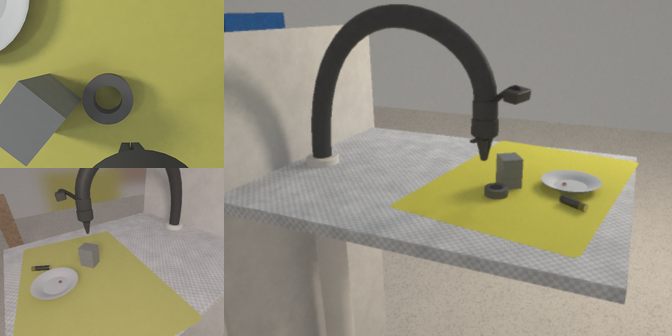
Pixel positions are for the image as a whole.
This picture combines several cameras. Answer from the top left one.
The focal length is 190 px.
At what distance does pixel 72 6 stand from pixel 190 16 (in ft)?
0.440

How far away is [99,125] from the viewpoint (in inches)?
9.37

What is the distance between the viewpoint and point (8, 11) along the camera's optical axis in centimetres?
21.4

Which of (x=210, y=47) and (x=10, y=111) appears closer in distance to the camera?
(x=10, y=111)

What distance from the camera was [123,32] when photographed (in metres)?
0.222

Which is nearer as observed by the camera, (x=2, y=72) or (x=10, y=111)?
(x=10, y=111)

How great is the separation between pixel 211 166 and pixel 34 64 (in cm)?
25.2

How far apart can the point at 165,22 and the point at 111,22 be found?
0.063m

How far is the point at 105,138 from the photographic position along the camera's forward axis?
0.240m

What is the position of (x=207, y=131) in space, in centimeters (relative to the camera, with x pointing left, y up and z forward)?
(-11.6, -5.8, 23.6)

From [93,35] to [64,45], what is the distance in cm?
3.7

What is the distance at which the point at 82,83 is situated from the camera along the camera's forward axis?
23.1 cm

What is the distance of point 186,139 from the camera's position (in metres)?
0.238

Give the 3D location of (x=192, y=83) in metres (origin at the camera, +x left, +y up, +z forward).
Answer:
(-0.095, 0.001, 0.228)

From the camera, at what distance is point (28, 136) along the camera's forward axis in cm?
16.3

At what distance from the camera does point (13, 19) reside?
0.688 feet

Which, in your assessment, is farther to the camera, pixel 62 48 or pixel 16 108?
pixel 62 48
